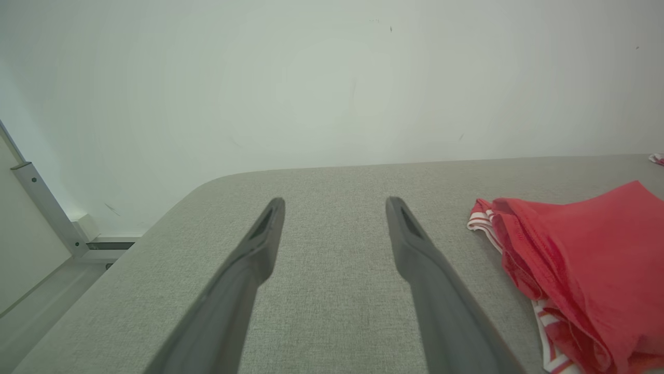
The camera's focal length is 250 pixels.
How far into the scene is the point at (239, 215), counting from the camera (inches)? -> 14.6 in
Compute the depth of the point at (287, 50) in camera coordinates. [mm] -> 571 mm
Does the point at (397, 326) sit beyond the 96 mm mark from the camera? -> Yep
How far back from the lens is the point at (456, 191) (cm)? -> 37.1 cm
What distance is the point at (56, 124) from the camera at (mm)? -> 666 mm
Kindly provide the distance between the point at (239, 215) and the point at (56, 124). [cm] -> 74.6 cm
